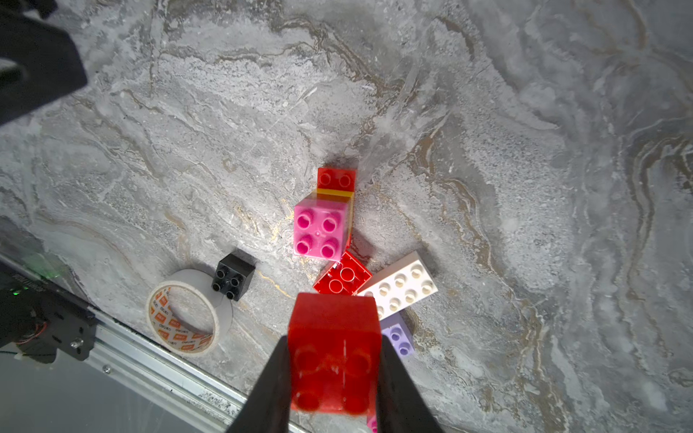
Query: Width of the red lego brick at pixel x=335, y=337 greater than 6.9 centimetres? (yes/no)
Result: No
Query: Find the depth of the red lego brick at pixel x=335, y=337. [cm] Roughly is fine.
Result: 8
